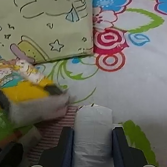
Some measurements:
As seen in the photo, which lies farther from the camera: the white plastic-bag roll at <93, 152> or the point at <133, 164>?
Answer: the white plastic-bag roll at <93, 152>
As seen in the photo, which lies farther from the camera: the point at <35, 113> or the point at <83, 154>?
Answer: the point at <35, 113>
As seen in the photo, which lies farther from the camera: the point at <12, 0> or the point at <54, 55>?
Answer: the point at <54, 55>
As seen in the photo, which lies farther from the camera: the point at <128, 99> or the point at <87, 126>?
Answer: the point at <128, 99>
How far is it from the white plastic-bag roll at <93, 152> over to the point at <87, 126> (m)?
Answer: 0.018 m
